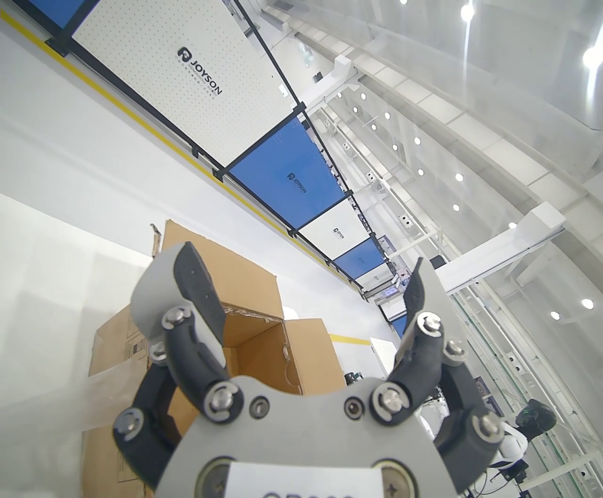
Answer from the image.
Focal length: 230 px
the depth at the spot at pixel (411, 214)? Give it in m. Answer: Roughly 7.95 m.
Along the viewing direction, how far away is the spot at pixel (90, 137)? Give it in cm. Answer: It's roughly 125 cm from the lens.
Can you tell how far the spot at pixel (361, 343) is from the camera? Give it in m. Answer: The depth is 3.96 m.
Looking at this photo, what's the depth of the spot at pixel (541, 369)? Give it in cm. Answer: 657 cm.
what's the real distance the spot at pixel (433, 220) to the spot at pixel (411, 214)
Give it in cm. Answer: Straight line: 90 cm.
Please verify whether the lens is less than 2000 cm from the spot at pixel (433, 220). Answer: yes
